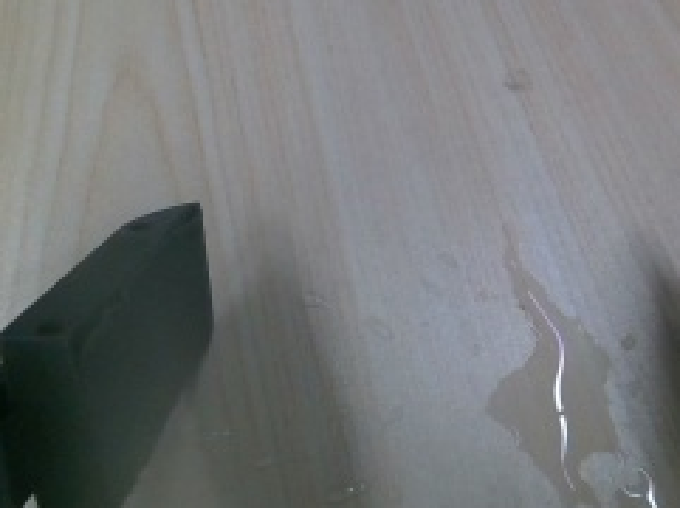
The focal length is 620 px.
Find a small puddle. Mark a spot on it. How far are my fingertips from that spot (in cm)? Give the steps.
Where the fingertips would meet: pixel (442, 238), depth ≈ 11.2 cm
Small puddle: pixel (545, 402), depth ≈ 9.6 cm
Ahead = object depth − fingertip depth = 9.6 − 11.2 = -1.6 cm
Right of the fingertips ≈ 1.5 cm
Down from the fingertips ≈ 2.5 cm
Total distance = √(ahead² + right² + down²) = √((-1.6)² + 1.5² + 2.5²) = 3.3 cm
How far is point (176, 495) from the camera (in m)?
0.09
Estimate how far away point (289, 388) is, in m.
0.10
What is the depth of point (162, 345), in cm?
7.4
